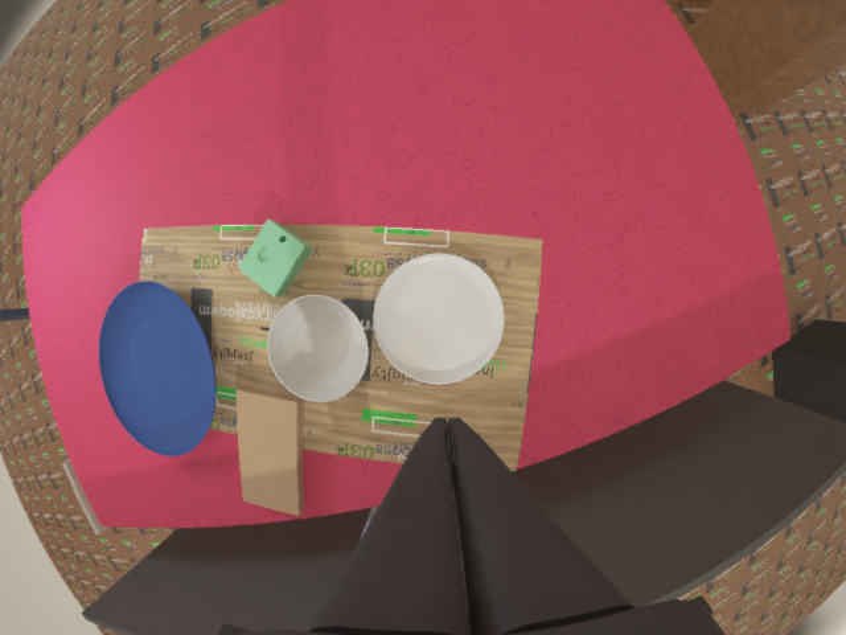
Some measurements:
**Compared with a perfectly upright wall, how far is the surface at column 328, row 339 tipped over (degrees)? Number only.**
90

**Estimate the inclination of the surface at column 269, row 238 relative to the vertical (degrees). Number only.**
90

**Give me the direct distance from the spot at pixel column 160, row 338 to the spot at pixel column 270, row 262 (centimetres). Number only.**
25.2

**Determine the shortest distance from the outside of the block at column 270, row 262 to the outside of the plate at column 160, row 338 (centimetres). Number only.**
9.6

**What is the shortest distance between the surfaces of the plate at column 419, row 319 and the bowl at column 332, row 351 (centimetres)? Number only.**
1.9

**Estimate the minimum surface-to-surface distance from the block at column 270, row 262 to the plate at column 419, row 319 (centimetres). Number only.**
10.6

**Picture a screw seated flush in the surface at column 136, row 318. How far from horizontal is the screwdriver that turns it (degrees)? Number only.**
72

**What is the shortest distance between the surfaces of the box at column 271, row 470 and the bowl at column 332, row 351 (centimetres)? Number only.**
2.1

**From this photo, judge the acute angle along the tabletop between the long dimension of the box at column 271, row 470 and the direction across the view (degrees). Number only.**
84

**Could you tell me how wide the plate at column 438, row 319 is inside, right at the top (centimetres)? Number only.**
15.6

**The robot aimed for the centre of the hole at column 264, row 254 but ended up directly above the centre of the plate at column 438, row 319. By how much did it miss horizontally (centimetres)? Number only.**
23.5

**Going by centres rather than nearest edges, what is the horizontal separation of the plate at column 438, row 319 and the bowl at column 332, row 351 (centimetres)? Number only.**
15.0

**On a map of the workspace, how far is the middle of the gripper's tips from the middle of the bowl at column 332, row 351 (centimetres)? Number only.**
15.6

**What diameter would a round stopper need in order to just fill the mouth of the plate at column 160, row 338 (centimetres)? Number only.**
27.6

